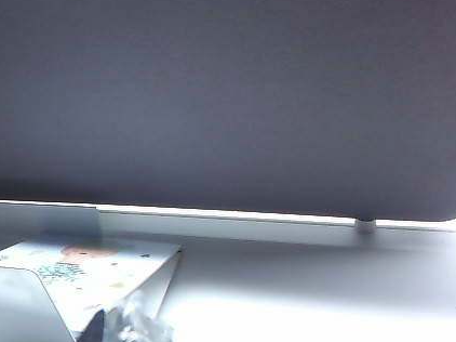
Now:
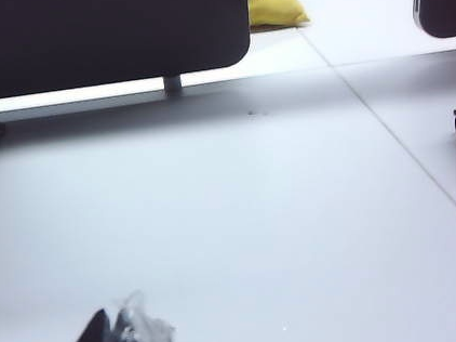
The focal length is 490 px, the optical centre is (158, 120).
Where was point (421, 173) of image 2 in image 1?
out of view
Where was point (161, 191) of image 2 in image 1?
out of view
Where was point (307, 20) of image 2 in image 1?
out of view
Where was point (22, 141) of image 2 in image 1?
[201, 278]
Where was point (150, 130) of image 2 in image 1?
[340, 305]
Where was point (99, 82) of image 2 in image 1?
[283, 212]
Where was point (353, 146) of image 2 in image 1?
out of view
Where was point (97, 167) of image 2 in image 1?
out of view
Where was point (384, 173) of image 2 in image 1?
out of view
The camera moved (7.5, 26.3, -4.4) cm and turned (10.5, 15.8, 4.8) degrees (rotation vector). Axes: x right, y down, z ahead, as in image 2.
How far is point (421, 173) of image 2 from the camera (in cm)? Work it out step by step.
In image 1: out of view, so can't triangulate
Depth ≈ 40.0 cm
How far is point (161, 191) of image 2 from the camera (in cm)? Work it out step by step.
In image 1: out of view, so can't triangulate
Depth ≈ 43.3 cm
